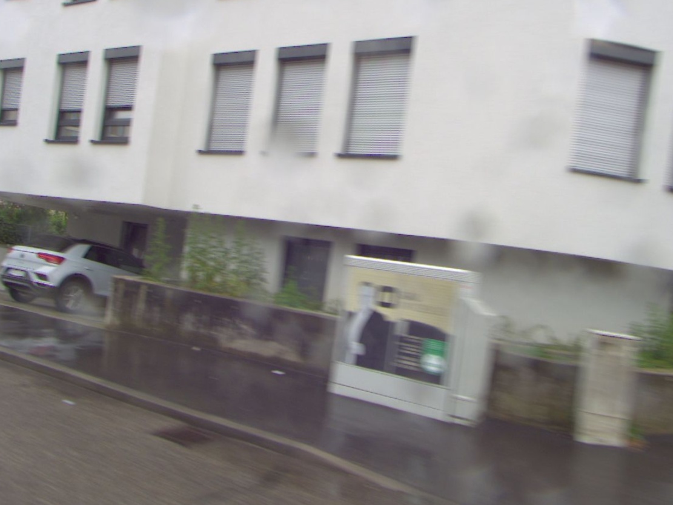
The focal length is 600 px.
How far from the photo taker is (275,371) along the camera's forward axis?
780 centimetres

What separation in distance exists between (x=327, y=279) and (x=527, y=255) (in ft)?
11.0

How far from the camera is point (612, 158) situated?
28.7 feet

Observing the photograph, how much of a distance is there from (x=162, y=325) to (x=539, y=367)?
553 cm

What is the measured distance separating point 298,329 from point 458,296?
2.42 m

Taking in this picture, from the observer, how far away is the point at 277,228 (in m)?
10.8

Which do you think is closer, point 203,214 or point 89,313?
point 203,214

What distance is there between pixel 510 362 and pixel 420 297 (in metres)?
1.22

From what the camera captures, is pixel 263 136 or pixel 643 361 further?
pixel 263 136

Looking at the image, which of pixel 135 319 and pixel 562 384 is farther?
pixel 135 319

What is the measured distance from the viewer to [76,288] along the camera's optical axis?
1191cm

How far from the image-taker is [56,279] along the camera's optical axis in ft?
37.6

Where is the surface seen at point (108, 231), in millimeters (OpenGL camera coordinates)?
(-6790, 588, -17565)

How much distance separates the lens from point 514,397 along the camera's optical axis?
6.53 meters

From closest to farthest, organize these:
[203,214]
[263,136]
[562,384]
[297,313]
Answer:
[562,384] → [297,313] → [263,136] → [203,214]

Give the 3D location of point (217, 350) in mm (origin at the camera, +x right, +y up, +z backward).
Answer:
(-1712, -1356, -8495)

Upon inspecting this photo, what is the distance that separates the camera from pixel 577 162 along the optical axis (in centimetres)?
860

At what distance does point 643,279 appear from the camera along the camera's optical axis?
9.54 m

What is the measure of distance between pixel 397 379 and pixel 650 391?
2.58 m

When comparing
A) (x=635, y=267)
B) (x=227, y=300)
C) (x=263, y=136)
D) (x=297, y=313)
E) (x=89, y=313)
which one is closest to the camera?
(x=297, y=313)

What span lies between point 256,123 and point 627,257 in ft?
20.5

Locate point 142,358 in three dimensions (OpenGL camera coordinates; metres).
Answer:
(-3.05, -1.60, -9.22)

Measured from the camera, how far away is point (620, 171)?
869cm
